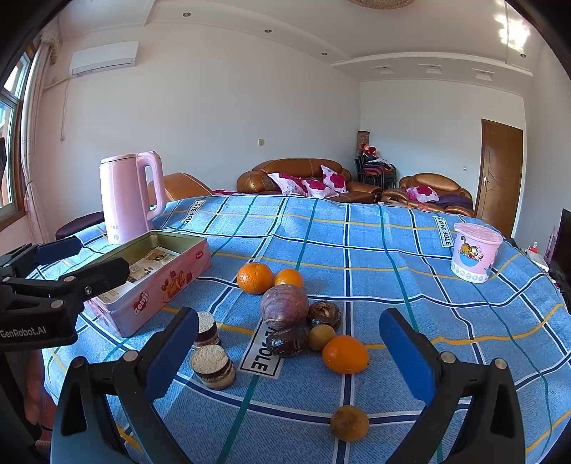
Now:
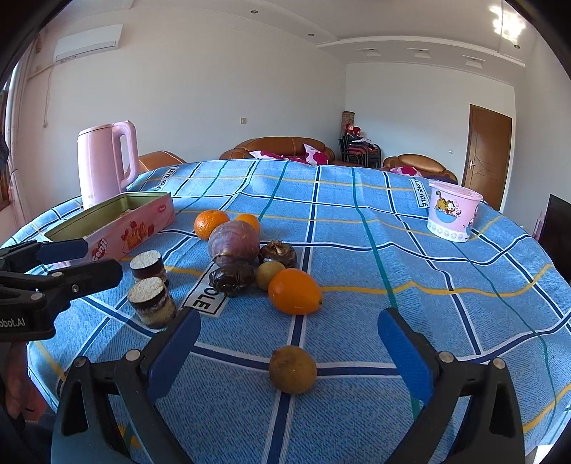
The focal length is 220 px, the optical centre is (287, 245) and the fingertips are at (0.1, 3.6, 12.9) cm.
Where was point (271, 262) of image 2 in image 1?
[321, 325]
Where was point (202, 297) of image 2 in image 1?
[258, 358]
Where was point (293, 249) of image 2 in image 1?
[338, 309]
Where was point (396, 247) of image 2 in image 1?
[426, 300]
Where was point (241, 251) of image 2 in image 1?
[294, 316]
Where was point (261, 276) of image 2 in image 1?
[315, 340]
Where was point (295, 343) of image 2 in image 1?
[347, 399]
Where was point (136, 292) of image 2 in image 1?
[199, 361]
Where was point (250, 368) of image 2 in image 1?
[312, 423]
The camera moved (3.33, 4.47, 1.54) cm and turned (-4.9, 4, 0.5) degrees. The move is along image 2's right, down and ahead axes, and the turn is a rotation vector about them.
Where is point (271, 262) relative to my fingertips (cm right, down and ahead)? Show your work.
Match in image 1: (321, 325)
Lens distortion: too large to triangulate
Depth: about 18.6 cm
Right of the camera = (x - centre x) * depth / focal length = (271 - 287) * 18.6 / 220 = -1.4 cm
Down from the camera = (y - centre y) * depth / focal length = (262 - 245) * 18.6 / 220 = 1.4 cm
Offset = (right, down, depth) - fingertips = (-1.4, 1.4, 18.6) - (0.1, 3.6, 12.9) = (-1.5, -2.2, 5.7) cm
Would the fingertips close on that exact spot? no
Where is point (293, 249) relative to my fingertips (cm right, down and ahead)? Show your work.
Match in image 1: (338, 309)
Lens distortion: too large to triangulate
Depth: about 21.5 cm
Right of the camera = (x - centre x) * depth / focal length = (293 - 287) * 21.5 / 220 = 0.6 cm
Down from the camera = (y - centre y) * depth / focal length = (249 - 245) * 21.5 / 220 = 0.4 cm
Offset = (right, down, depth) - fingertips = (0.6, 0.4, 21.5) - (0.1, 3.6, 12.9) = (0.5, -3.2, 8.6) cm
Would the fingertips close on that exact spot? no
